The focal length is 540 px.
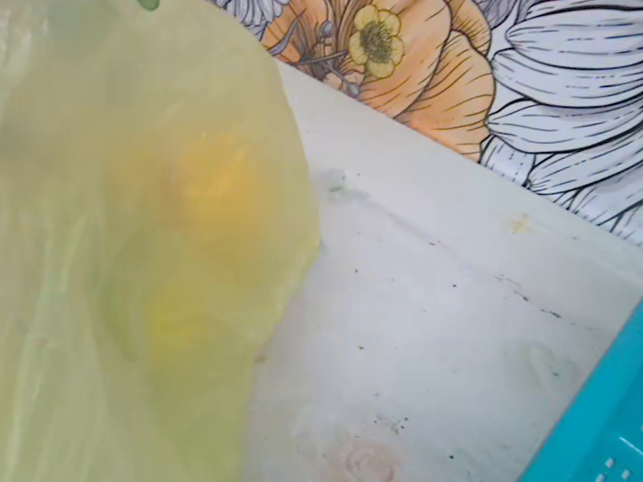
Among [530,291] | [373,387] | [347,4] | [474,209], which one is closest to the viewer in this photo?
[373,387]

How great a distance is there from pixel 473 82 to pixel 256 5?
0.810 feet

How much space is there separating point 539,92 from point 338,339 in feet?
0.97

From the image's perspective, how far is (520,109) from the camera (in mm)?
558

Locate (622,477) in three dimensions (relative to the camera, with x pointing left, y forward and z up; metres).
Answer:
(-0.165, 0.357, -0.130)

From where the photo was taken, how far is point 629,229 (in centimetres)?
56.0

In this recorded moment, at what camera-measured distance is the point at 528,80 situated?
21.42 inches

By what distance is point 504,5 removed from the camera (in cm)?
53.0

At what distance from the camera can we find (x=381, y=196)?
0.49 metres

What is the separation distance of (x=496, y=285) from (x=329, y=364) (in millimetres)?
157

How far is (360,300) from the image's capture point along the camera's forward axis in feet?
1.31

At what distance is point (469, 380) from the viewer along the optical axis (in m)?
0.38

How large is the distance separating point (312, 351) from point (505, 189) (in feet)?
0.88

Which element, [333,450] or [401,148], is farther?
[401,148]

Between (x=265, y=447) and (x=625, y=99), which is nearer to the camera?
(x=265, y=447)

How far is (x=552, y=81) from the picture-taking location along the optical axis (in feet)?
1.76

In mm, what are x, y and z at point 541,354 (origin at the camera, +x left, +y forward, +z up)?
(-139, 412, -75)

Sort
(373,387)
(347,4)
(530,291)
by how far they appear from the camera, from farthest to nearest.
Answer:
(347,4) > (530,291) > (373,387)

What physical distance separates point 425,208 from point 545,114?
5.43 inches

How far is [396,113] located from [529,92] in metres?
0.12

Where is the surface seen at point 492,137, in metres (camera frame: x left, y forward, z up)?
(-0.146, 0.580, 0.085)

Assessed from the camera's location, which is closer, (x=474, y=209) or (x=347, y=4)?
(x=474, y=209)

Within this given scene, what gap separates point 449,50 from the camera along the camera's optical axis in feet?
1.85
